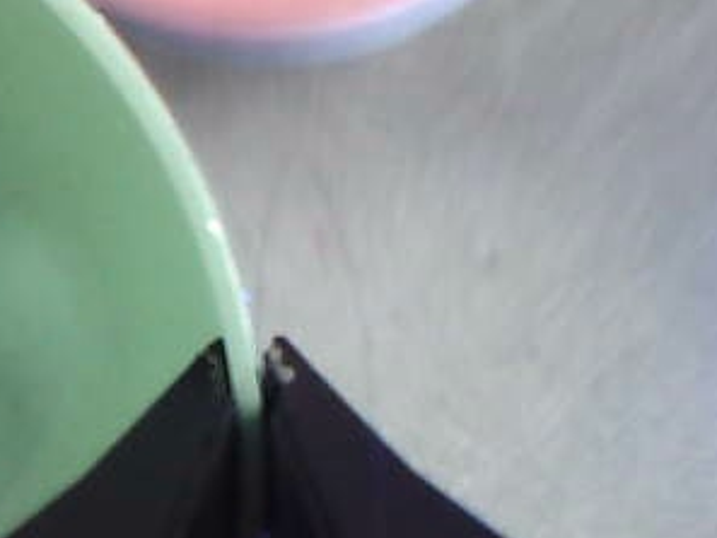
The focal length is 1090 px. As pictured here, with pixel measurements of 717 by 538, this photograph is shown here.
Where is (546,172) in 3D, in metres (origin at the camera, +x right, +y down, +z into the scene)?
(0.054, -0.028, 0.320)

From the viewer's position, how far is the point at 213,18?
0.773 ft

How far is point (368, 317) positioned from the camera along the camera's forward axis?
32.0cm

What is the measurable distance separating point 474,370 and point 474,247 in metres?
0.035

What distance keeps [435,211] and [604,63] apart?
64 mm

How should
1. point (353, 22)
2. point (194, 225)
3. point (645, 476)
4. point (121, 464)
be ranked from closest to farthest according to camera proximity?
point (121, 464)
point (194, 225)
point (353, 22)
point (645, 476)

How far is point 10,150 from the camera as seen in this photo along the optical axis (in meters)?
0.149

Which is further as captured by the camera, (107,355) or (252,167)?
(252,167)

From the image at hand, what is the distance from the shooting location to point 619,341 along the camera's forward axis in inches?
12.56

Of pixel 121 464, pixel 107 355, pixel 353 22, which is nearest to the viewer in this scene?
pixel 121 464

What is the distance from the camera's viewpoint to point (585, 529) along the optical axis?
0.319 metres

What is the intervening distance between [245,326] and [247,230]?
20.6 centimetres

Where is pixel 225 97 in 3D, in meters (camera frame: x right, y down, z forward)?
(-0.039, -0.051, 0.321)

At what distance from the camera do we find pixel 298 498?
0.099 m

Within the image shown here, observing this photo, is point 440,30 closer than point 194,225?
No

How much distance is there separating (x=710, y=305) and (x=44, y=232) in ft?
0.713

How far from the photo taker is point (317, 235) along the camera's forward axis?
32.0 centimetres

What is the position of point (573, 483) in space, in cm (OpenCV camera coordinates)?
(5.8, 5.8, 31.9)

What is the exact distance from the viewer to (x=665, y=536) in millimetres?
319

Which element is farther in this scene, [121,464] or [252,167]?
[252,167]

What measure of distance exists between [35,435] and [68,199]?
1.48 inches

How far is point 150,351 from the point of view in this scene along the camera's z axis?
147mm

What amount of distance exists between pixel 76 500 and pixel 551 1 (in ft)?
0.854
